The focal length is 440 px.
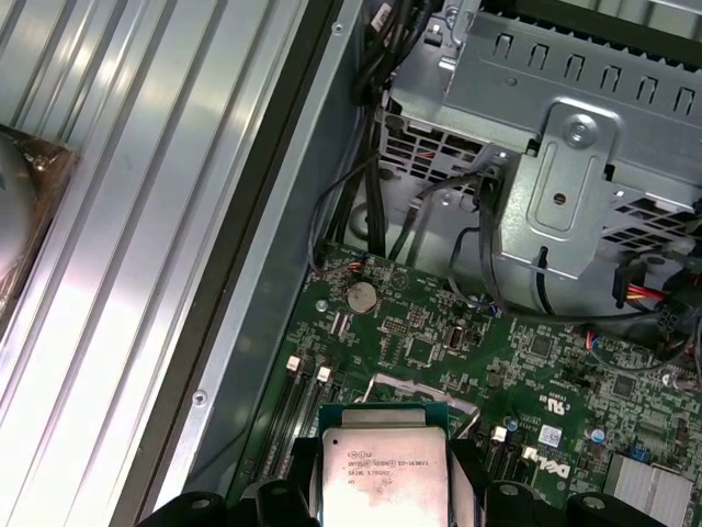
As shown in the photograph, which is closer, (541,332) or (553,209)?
(553,209)

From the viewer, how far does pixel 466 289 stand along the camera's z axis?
0.29 meters

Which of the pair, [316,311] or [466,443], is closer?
[466,443]

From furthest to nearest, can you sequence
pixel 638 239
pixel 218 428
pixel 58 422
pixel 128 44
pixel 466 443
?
pixel 128 44 > pixel 58 422 > pixel 638 239 > pixel 218 428 > pixel 466 443

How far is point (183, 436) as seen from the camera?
17.7cm

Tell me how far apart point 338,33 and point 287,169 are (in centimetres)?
5.3

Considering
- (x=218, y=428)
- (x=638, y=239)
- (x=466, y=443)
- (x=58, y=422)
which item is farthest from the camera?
(x=58, y=422)

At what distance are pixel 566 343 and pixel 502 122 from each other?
0.506 feet

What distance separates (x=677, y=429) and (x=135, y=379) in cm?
36.5

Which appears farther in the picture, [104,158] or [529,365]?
[104,158]

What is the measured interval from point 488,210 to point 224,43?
0.24 metres

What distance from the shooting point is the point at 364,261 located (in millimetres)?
294

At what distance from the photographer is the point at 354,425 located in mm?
151

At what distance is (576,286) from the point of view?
0.985 ft

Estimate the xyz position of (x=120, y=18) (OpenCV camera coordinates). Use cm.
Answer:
(-17.9, -19.7, 33.6)

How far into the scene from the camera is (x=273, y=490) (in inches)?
4.48

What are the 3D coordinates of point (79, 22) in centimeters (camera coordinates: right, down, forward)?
(-21.1, -19.4, 33.7)

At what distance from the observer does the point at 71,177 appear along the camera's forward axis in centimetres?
32.2

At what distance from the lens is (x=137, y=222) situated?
31.7cm

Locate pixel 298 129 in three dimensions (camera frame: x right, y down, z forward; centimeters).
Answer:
(-1.8, -4.9, 15.2)

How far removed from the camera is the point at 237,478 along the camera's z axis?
0.28 m

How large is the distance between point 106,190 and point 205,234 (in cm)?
8.3

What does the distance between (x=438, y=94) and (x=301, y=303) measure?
15.4 cm
